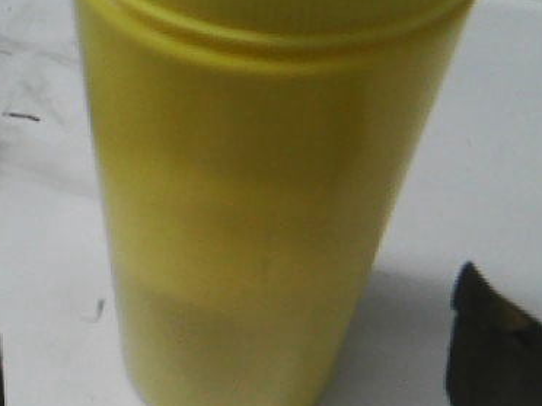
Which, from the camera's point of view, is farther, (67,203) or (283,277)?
(67,203)

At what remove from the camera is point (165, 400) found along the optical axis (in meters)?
0.20

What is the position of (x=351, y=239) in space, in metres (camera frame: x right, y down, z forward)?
(0.015, 0.007, 0.136)

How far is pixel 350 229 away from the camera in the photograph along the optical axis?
13.1 cm

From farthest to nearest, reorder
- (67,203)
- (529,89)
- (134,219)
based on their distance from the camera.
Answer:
(529,89), (67,203), (134,219)

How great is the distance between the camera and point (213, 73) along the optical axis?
0.10 metres

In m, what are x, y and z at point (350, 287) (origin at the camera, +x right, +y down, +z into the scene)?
(0.017, 0.018, 0.160)

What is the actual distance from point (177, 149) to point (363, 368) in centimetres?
13.1

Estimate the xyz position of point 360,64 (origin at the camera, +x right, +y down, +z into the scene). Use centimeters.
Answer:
(1.2, -1.8, 9.6)

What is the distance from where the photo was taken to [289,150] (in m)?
0.11

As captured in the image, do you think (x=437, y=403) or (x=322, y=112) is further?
(x=437, y=403)

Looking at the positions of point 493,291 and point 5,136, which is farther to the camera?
point 5,136

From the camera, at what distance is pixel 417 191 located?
0.862 ft

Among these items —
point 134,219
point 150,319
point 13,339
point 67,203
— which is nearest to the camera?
point 134,219

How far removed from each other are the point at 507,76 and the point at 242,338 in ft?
0.64

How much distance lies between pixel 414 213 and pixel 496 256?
0.03m

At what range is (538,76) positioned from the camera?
0.995ft

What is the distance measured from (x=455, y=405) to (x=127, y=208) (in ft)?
0.21

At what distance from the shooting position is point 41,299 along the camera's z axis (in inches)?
8.72

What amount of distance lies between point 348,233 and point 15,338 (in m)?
0.13

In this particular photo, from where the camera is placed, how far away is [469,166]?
272 mm

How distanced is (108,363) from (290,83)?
0.14 meters

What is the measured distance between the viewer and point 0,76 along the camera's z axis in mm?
275
